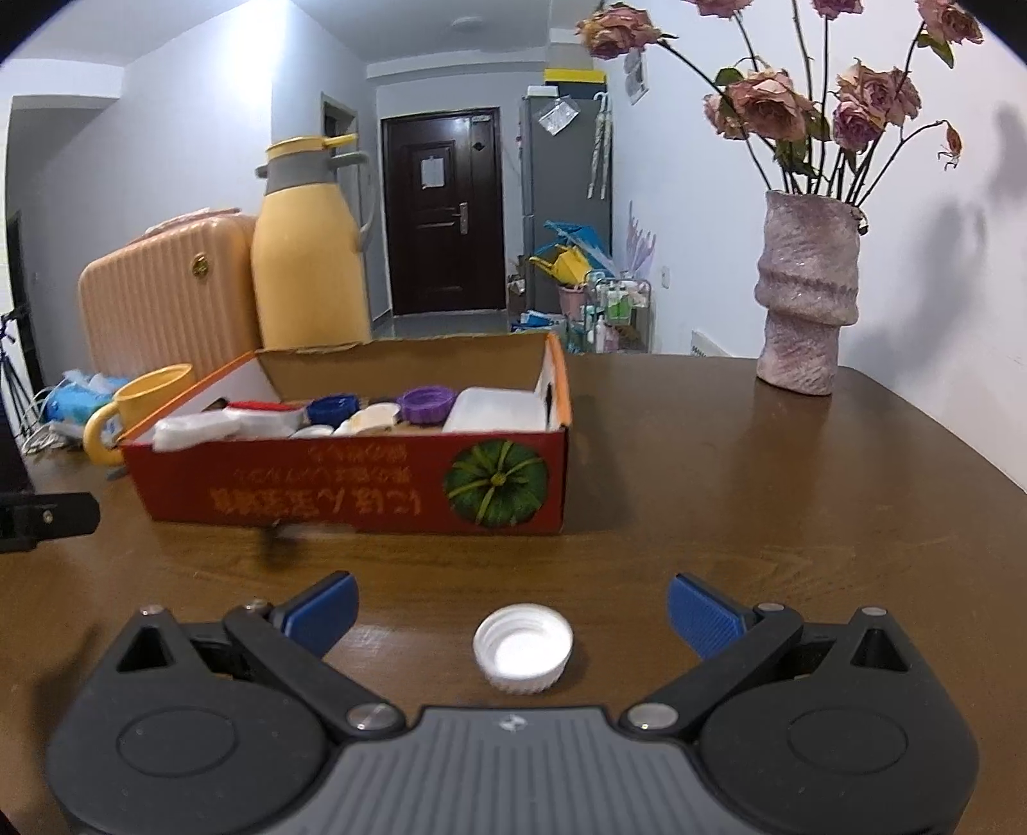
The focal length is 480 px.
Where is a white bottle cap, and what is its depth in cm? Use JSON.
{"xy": [522, 649], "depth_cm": 19.3}
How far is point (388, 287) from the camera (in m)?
4.434
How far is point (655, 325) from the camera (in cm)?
192.5
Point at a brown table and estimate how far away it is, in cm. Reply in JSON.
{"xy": [739, 501], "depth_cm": 30.9}
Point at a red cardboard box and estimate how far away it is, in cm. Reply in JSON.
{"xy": [359, 495], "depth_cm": 27.4}
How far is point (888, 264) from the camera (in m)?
0.501
